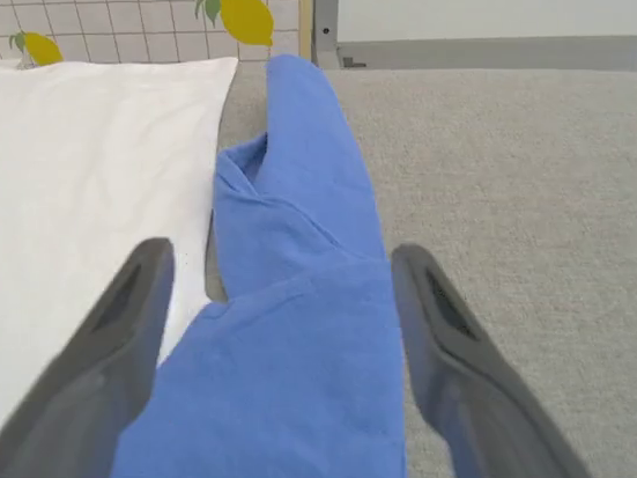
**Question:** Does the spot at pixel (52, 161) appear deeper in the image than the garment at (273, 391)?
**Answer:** Yes.

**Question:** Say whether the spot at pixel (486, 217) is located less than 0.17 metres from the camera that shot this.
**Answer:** No.

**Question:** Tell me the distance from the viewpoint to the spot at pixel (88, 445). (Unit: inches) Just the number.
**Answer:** 2.7

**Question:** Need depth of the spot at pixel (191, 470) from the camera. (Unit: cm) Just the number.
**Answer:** 17.8

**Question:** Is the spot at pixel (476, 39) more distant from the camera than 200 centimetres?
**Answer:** No.

